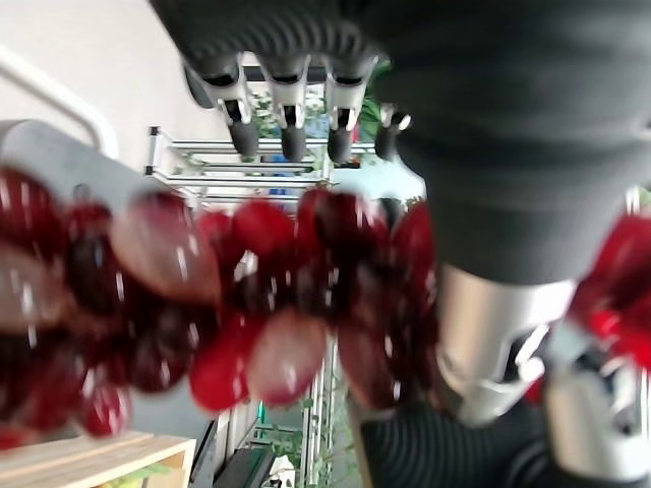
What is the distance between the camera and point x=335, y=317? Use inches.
It's about 4.4in away.
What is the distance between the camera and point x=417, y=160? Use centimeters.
It's about 6.2cm away.
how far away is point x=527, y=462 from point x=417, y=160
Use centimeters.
I get 12.9cm.
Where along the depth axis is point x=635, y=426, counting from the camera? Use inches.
About 4.5in from the camera.
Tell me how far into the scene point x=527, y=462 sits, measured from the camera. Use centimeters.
The depth is 12.3cm.
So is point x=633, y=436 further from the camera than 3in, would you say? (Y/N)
Y
